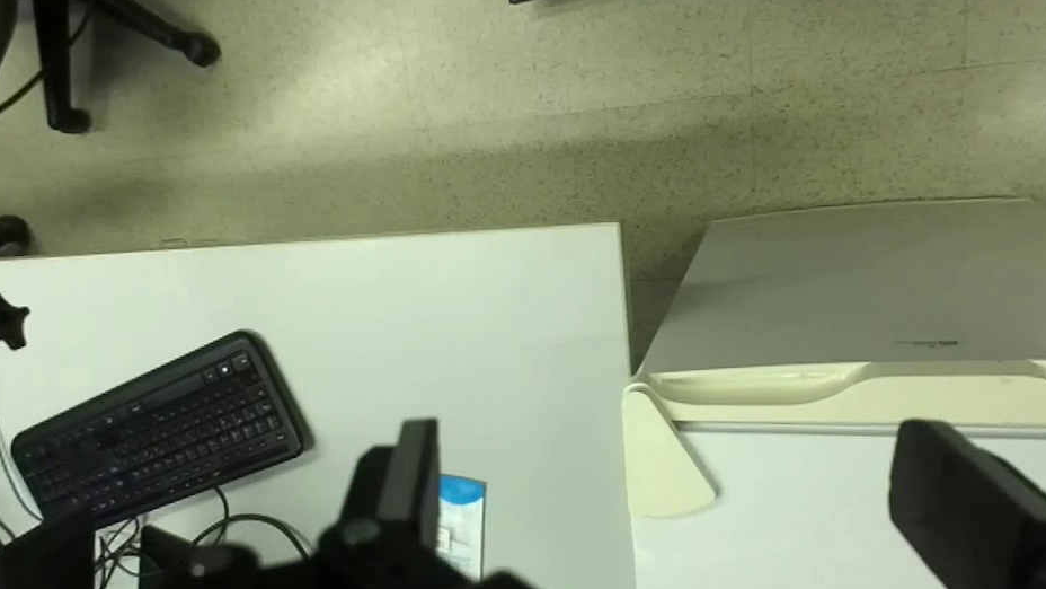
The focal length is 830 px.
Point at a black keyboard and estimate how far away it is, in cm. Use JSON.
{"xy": [162, 427], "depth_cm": 106.2}
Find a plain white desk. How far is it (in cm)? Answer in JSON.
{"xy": [511, 315], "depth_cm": 84.2}
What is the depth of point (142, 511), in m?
1.12
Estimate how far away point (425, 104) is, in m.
1.59
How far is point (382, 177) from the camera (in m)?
1.67
